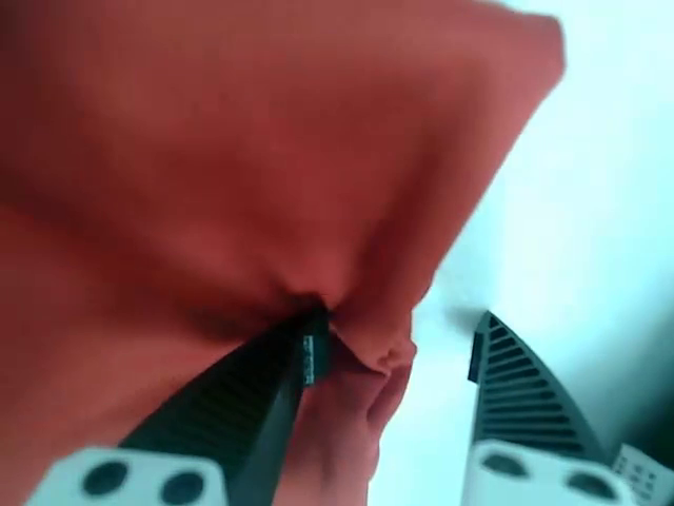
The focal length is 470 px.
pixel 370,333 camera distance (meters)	0.134
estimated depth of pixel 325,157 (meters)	0.117
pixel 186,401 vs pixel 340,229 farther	pixel 340,229
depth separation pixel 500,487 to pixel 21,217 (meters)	0.042
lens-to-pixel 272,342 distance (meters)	0.115
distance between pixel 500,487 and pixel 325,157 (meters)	0.080
